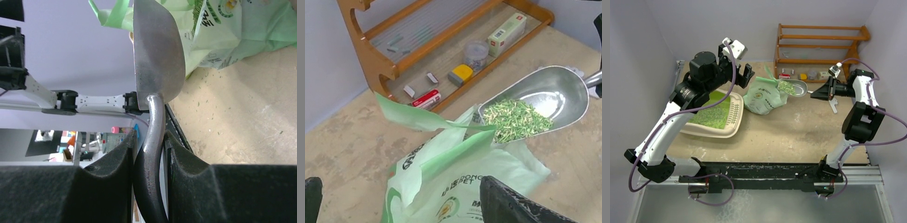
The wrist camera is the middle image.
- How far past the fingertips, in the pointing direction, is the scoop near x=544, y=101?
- about 213 millimeters
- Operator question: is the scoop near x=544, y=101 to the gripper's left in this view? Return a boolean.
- false
